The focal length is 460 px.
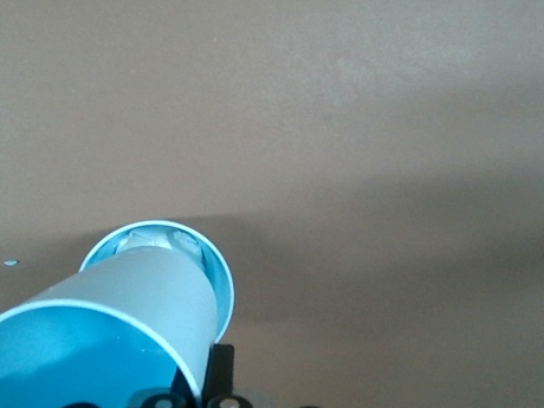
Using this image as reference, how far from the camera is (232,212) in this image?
0.978ft

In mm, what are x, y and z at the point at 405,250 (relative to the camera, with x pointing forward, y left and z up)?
(326, -92, -32)

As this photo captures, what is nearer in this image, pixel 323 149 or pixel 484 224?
pixel 323 149

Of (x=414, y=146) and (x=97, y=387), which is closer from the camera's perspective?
(x=97, y=387)

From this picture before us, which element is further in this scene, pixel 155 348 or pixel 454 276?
pixel 454 276

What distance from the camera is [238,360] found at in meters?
0.310

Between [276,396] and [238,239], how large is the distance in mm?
115

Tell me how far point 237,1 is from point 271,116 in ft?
0.241

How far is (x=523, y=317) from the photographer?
35.2cm

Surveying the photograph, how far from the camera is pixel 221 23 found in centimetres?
28.5

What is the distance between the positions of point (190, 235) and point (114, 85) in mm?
105

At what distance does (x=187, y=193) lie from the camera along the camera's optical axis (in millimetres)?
291

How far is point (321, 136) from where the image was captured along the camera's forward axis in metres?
0.305

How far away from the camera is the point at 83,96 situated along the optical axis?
0.891 feet

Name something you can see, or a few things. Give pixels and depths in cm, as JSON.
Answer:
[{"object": "cup", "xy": [133, 304], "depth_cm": 13.0}]

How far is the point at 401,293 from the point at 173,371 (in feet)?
0.614

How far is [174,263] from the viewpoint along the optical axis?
19.4 centimetres

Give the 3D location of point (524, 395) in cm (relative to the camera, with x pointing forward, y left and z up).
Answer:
(36.0, -19.2, -14.7)
